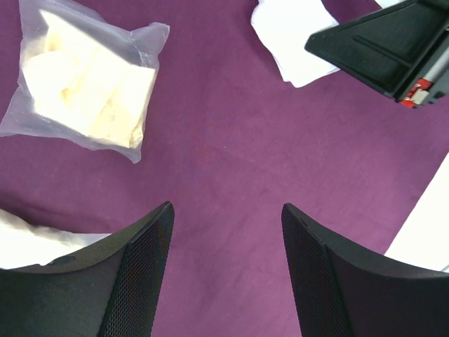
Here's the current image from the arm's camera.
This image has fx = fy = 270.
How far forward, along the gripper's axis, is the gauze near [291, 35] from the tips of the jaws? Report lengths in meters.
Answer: 0.155 meters
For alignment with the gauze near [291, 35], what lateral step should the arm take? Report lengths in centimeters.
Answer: right 5.3 centimeters
